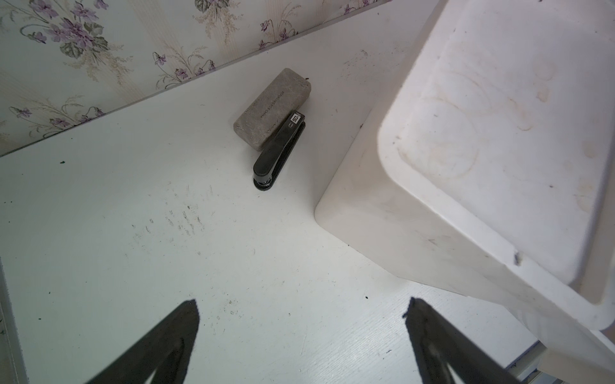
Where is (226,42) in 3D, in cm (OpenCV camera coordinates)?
(-15.8, -28.4, 44.2)

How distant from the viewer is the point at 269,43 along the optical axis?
0.49 meters

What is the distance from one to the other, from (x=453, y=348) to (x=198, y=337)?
0.38 metres

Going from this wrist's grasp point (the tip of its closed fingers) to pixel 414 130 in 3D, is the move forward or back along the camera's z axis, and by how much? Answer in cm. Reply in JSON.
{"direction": "forward", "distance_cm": 3.2}

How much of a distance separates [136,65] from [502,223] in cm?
55.2

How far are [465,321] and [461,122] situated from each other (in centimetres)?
38.6

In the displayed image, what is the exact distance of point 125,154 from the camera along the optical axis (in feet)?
1.30

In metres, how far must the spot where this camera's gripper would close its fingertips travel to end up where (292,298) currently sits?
0.29

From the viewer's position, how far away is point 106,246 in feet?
1.18

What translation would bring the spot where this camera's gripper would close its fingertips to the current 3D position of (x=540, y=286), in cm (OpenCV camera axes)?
(12.9, -0.1, 2.2)

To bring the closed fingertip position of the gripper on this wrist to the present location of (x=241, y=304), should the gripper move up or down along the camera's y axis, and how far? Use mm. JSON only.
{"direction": "down", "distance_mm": 125}

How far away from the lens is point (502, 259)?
4.57 inches

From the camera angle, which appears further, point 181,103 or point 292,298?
point 181,103

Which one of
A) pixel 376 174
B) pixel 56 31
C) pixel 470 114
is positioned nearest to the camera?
pixel 376 174

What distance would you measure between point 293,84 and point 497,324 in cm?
54.4

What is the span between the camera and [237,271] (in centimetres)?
36.3

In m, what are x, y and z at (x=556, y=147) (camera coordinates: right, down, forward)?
(0.179, -0.028, 0.152)

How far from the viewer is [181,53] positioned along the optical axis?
0.42 m

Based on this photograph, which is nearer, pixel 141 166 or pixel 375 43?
pixel 141 166

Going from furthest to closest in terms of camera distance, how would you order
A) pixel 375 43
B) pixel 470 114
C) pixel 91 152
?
pixel 375 43
pixel 91 152
pixel 470 114

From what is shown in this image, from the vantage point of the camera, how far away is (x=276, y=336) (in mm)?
345

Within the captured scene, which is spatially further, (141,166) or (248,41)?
(248,41)

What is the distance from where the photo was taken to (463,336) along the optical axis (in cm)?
7.2

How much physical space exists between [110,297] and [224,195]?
8.94 inches

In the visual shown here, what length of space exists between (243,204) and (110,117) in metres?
0.30

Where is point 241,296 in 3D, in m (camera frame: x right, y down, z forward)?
(-0.103, 0.164, 0.355)

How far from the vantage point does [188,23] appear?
382mm
